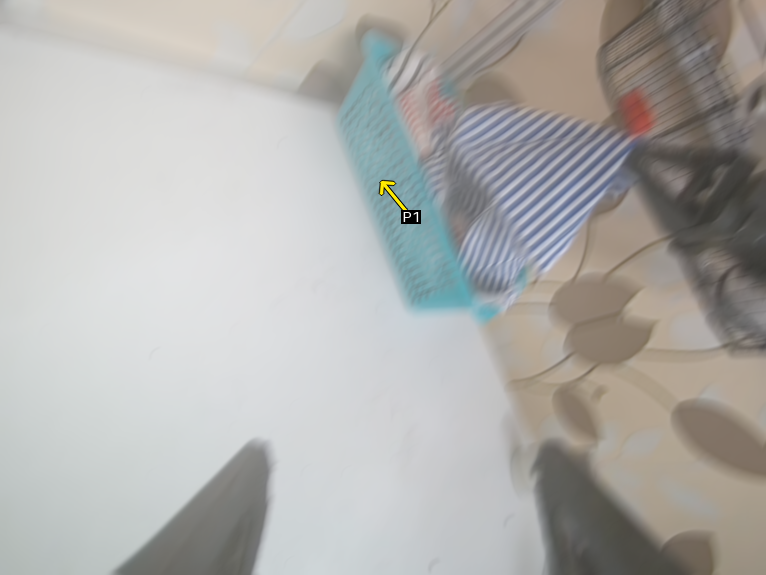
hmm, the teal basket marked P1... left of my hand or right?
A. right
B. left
B.
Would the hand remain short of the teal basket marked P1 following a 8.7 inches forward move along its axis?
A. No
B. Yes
B.
